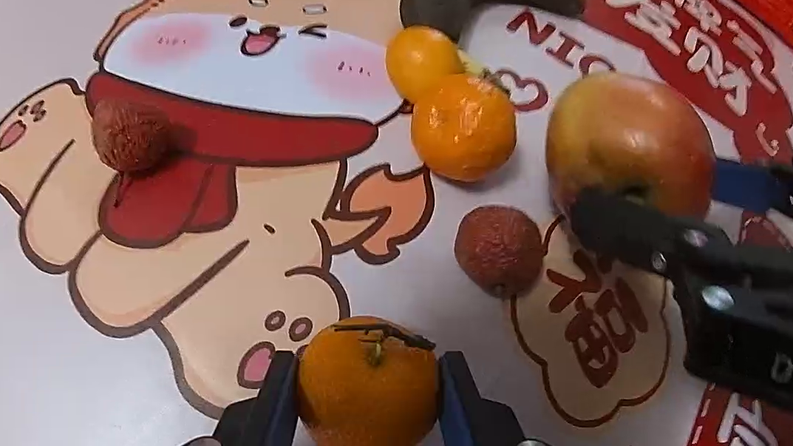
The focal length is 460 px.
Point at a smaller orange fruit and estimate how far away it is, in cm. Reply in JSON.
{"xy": [464, 128], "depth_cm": 15.3}
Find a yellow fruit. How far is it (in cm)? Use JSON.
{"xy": [365, 384], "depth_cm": 10.3}
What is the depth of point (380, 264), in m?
0.16
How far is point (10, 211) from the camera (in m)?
0.16
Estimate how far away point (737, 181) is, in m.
0.13
